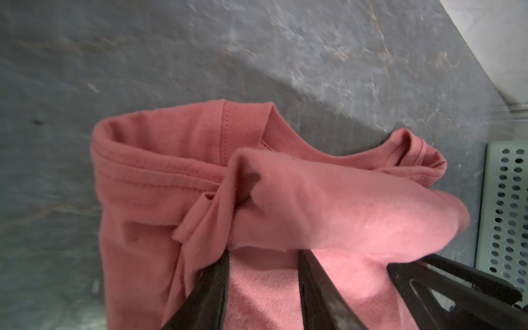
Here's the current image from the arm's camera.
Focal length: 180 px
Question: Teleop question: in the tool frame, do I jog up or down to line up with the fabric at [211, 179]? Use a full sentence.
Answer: In the gripper's frame, the vertical direction toward the fabric at [211, 179] is up.

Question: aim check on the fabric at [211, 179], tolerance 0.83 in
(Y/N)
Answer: N

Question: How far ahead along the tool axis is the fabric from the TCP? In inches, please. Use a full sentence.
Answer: The forward offset of the fabric from the gripper's fingertips along the approach axis is 0.5 in.

